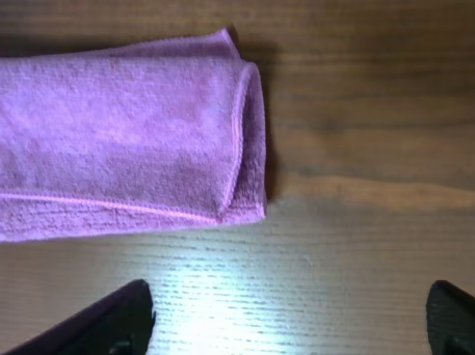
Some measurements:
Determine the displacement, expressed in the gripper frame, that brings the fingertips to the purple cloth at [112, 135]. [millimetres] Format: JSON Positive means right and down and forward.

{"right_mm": -92, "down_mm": -22, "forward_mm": 100}

